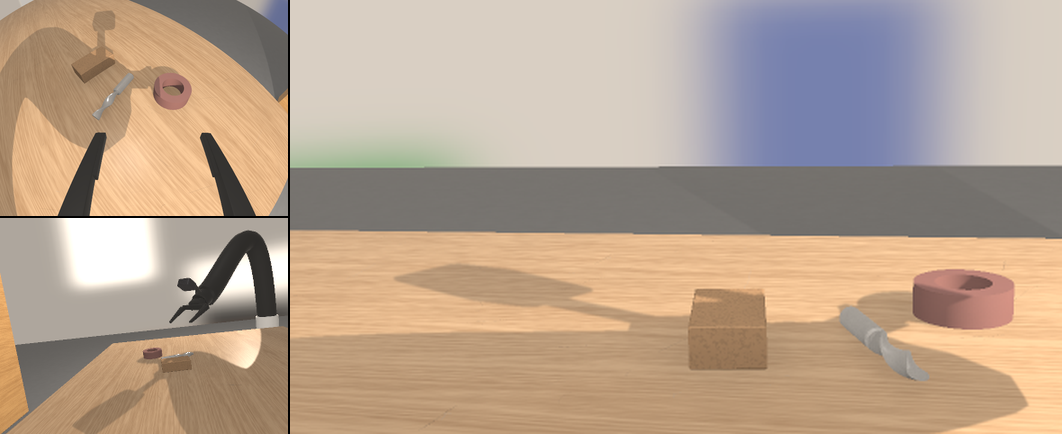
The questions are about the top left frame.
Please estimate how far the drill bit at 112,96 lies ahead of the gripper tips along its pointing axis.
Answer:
4.2 in.
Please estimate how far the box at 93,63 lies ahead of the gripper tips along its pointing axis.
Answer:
6.0 in.
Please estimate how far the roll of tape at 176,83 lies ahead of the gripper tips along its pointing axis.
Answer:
5.1 in.
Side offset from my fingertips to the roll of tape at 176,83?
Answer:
Right 1.7 in.
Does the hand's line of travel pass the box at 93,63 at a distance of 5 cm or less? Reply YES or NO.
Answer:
NO.
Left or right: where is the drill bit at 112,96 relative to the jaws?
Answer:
Left.
